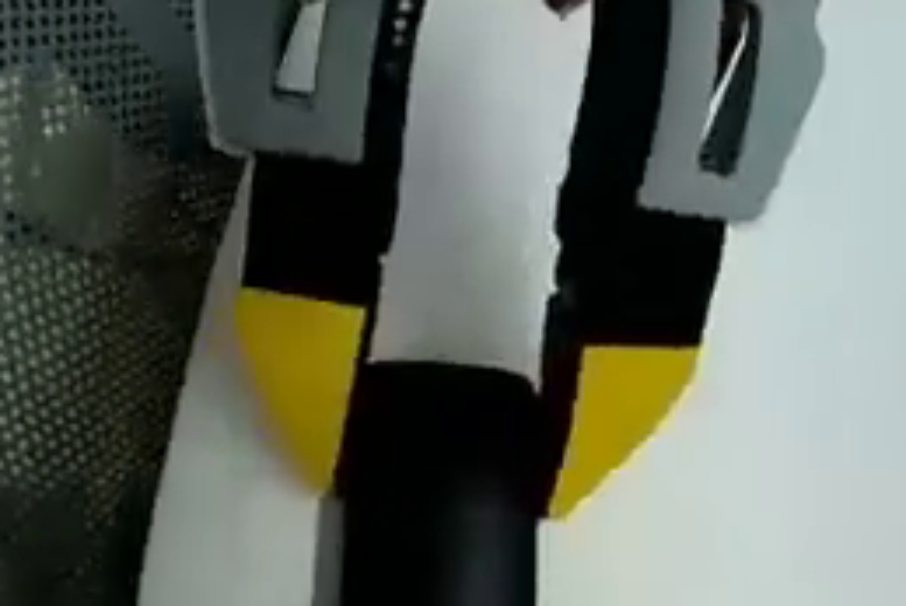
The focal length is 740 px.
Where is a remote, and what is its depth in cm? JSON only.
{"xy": [439, 534], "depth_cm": 13.4}
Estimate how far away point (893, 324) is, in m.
0.19
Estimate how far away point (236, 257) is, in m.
0.17
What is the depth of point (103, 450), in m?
0.17
